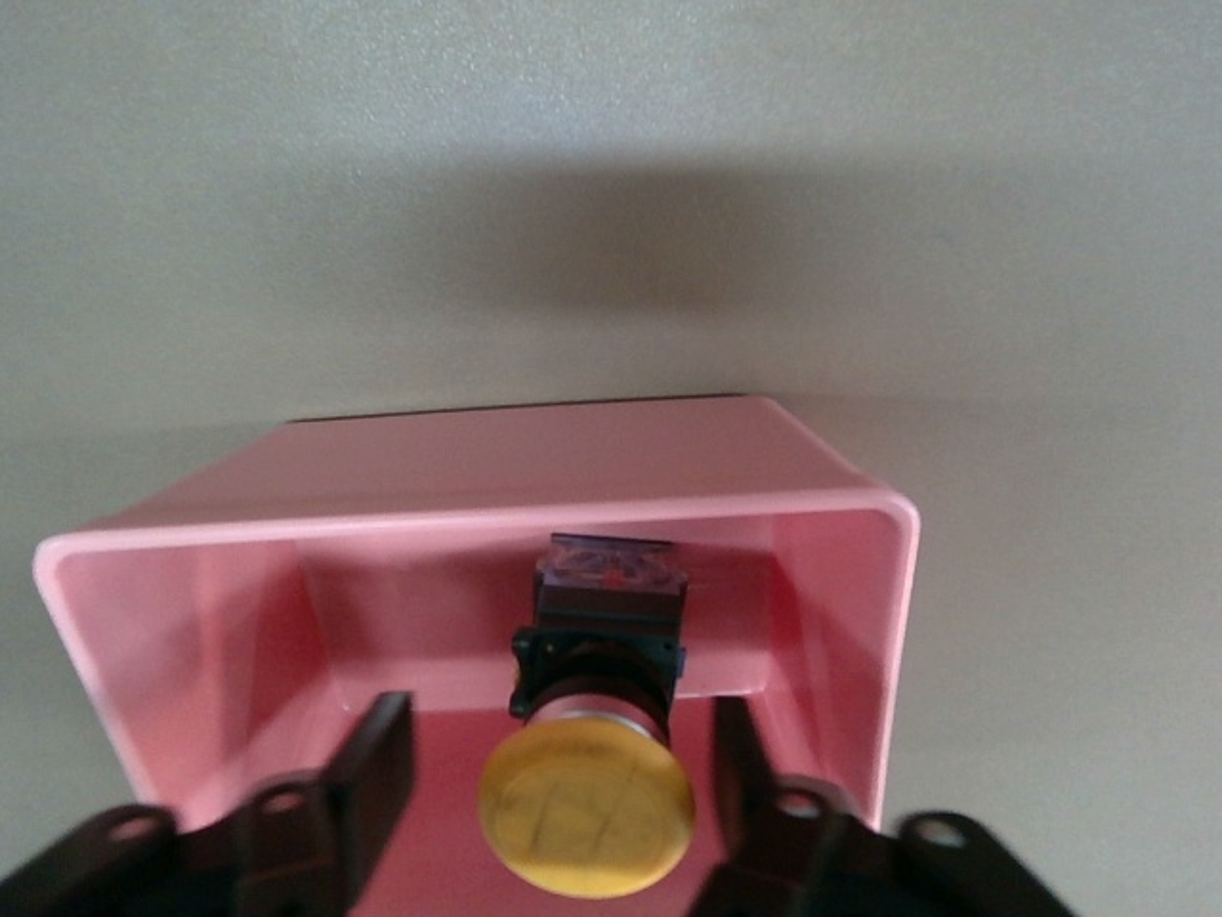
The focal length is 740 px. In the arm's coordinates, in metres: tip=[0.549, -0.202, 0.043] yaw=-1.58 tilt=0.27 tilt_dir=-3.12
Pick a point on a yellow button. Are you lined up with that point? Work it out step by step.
Yellow button: pixel (587, 807)
Spot straight below the gripper: (567, 730)
Gap right in the image: about 0.006 m
Gap up in the image: about 0.016 m, after correcting for the viewing angle (in raw pixels, the point is below the landing spot)
Image right, in the arm's axes = (cos(yaw), sin(yaw)) = (cos(-1.58), sin(-1.58)) = (-0.009, -1.000)
Image up, in the arm's axes = (-sin(yaw), cos(yaw)) = (1.000, -0.009)
Move = gap right * image right + gap up * image up = 0.006 * (-0.009, -1.000) + 0.016 * (1.000, -0.009) = (0.016, -0.006) m
Goal = tip + move = (0.549, -0.202) + (0.016, -0.006) = (0.565, -0.208) m
Distance to move = sqrt(0.016^2 + (-0.006)^2) = 0.017 m
Lined up (within 0.02 m)? 0.017 < 0.02, so yes
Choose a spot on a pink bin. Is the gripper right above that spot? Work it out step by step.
Pink bin: pixel (346, 562)
Spot straight below the gripper: (567, 730)
Gap right in the image: about -0.059 m
Gap up in the image: about 0.018 m
Image right, in the arm's axes = (cos(yaw), sin(yaw)) = (cos(-1.58), sin(-1.58)) = (-0.009, -1.000)
Image up, in the arm's axes = (-sin(yaw), cos(yaw)) = (1.000, -0.009)
Move = gap right * image right + gap up * image up = -0.059 * (-0.009, -1.000) + 0.018 * (1.000, -0.009) = (0.019, 0.059) m
Goal = tip + move = (0.549, -0.202) + (0.019, 0.059) = (0.568, -0.143) m
Distance to move = sqrt(0.019^2 + 0.059^2) = 0.062 m
Lined up (within 0.02 m)? 0.062 >= 0.02, so no
